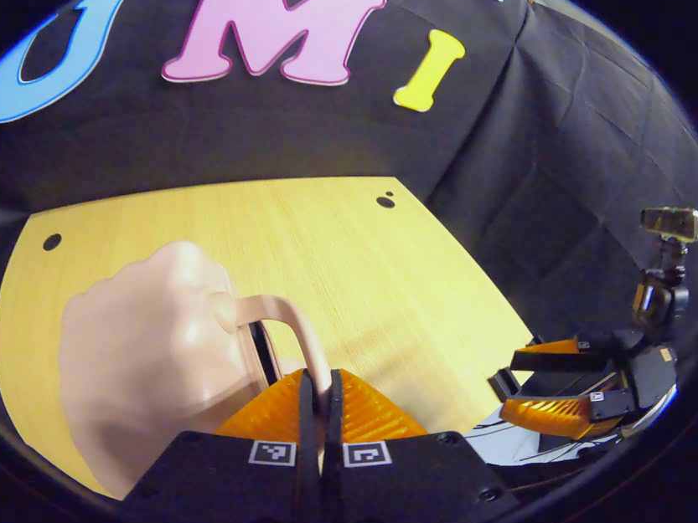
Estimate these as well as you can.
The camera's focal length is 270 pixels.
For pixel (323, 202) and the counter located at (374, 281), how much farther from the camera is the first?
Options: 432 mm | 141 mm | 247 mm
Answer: 141 mm
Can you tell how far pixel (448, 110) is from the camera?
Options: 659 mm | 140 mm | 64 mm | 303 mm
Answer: 659 mm
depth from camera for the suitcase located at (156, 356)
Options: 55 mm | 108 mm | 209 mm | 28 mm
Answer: 108 mm
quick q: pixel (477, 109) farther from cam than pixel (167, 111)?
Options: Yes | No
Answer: Yes
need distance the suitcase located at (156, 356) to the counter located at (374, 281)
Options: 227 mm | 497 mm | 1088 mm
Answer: 497 mm
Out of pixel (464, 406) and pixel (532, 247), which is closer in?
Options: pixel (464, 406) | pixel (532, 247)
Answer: pixel (464, 406)
